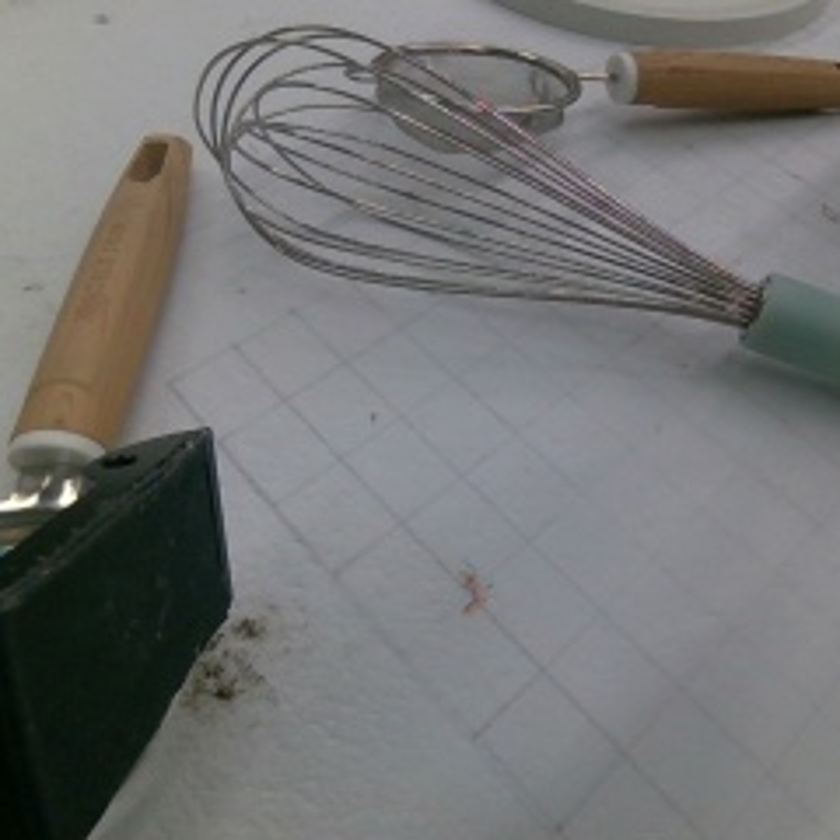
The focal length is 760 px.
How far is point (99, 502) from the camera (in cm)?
7.1
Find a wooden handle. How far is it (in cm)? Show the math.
Pixel: (694, 78)
Edge pixels: (750, 109), (753, 53)
Size in pixels = √((753 − 750)² + (109 − 53)²) = 56 px
Physical size ≈ 2.0 cm
Depth = focal length × physical size ÷ size in pixels = 760 × 2.0 ÷ 56 = 27.1 cm
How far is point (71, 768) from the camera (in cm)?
6.1
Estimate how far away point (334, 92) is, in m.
0.28
